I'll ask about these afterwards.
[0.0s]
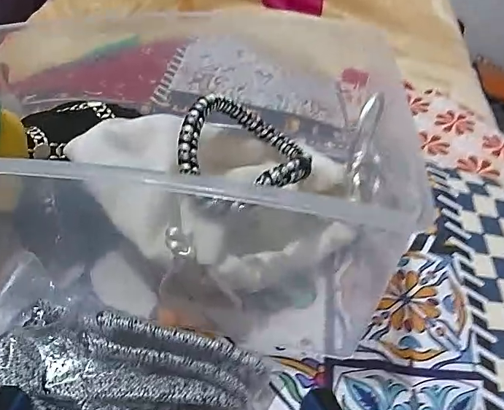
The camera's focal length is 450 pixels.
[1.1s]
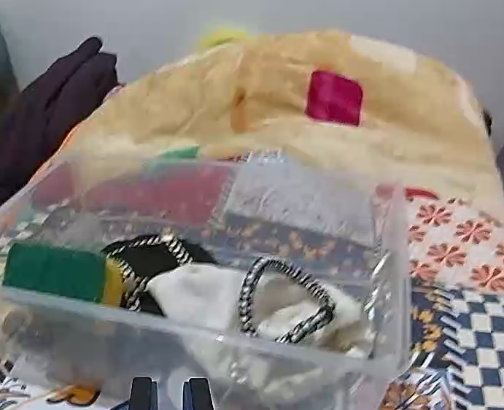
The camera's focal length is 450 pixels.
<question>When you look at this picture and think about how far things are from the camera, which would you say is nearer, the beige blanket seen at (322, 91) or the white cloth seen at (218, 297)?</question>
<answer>white cloth</answer>
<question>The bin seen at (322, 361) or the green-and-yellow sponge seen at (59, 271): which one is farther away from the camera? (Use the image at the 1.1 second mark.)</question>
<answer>green-and-yellow sponge</answer>
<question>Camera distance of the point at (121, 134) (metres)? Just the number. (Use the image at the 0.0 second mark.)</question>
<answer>0.174</answer>
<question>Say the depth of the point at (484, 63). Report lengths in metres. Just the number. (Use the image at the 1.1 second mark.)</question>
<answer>1.340</answer>
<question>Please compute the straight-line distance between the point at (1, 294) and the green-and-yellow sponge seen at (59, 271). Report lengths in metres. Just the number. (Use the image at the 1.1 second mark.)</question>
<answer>0.033</answer>
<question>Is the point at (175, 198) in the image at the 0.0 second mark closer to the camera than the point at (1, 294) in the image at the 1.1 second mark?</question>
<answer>Yep.</answer>
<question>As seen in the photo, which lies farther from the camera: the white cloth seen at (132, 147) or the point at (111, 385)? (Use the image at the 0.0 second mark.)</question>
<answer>white cloth seen at (132, 147)</answer>
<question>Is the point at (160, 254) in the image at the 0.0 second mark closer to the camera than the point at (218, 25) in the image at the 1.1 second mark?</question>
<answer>Yep.</answer>
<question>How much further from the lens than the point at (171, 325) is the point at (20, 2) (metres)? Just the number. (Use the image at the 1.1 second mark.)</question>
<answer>1.326</answer>
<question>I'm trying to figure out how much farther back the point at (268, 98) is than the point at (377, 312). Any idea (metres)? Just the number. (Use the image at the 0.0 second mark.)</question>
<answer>0.089</answer>
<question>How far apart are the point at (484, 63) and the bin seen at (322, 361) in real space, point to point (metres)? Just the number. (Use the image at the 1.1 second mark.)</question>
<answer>1.516</answer>
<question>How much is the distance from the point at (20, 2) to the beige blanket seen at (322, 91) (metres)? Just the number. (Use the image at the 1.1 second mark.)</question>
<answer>1.444</answer>
